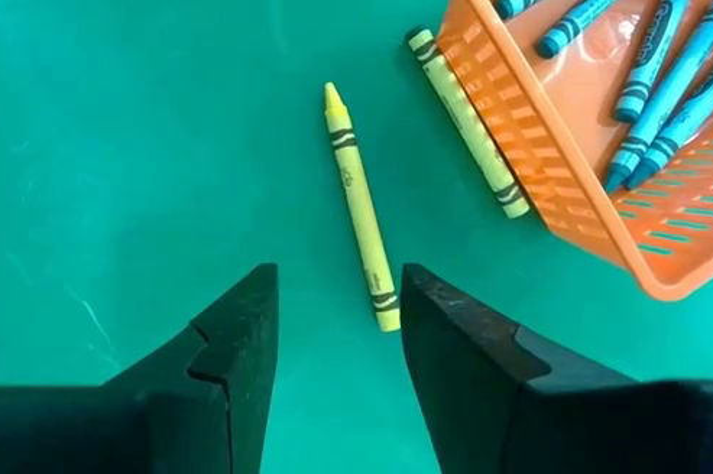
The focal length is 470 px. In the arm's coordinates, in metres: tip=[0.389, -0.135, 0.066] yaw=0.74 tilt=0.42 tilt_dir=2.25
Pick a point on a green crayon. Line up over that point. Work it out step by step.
Green crayon: at (466, 119)
Where the gripper would land: (326, 270)
Gap right in the image: about 0.051 m
Gap up in the image: about 0.055 m
Image right, in the arm's axes = (cos(yaw), sin(yaw)) = (cos(0.74), sin(0.74)) = (0.738, 0.674)
Image up, in the arm's axes = (-sin(yaw), cos(yaw)) = (-0.674, 0.738)
Move = gap right * image right + gap up * image up = 0.051 * (0.738, 0.674) + 0.055 * (-0.674, 0.738) = (0.001, 0.075) m
Goal = tip + move = (0.389, -0.135) + (0.001, 0.075) = (0.390, -0.060) m
Distance to move = sqrt(0.001^2 + 0.075^2) = 0.075 m
Lined up already (within 0.02 m)? 0.075 >= 0.02, so no
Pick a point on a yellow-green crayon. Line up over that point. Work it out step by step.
Yellow-green crayon: at (360, 229)
Where the gripper would land: (326, 270)
Gap right in the image: about 0.011 m
Gap up in the image: about 0.015 m
Image right, in the arm's axes = (cos(yaw), sin(yaw)) = (cos(0.74), sin(0.74)) = (0.738, 0.674)
Image up, in the arm's axes = (-sin(yaw), cos(yaw)) = (-0.674, 0.738)
Move = gap right * image right + gap up * image up = 0.011 * (0.738, 0.674) + 0.015 * (-0.674, 0.738) = (-0.002, 0.018) m
Goal = tip + move = (0.389, -0.135) + (-0.002, 0.018) = (0.387, -0.117) m
Distance to move = sqrt((-0.002)^2 + 0.018^2) = 0.018 m
Lined up already (within 0.02 m)? 0.018 < 0.02, so yes
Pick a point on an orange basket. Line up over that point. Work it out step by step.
Orange basket: at (654, 243)
Where the gripper would land: (326, 270)
Gap right in the image: about 0.099 m
Gap up in the image: about 0.011 m
Image right, in the arm's axes = (cos(yaw), sin(yaw)) = (cos(0.74), sin(0.74)) = (0.738, 0.674)
Image up, in the arm's axes = (-sin(yaw), cos(yaw)) = (-0.674, 0.738)
Move = gap right * image right + gap up * image up = 0.099 * (0.738, 0.674) + 0.011 * (-0.674, 0.738) = (0.066, 0.075) m
Goal = tip + move = (0.389, -0.135) + (0.066, 0.075) = (0.455, -0.060) m
Distance to move = sqrt(0.066^2 + 0.075^2) = 0.100 m
Lined up already (within 0.02 m)? 0.100 >= 0.02, so no
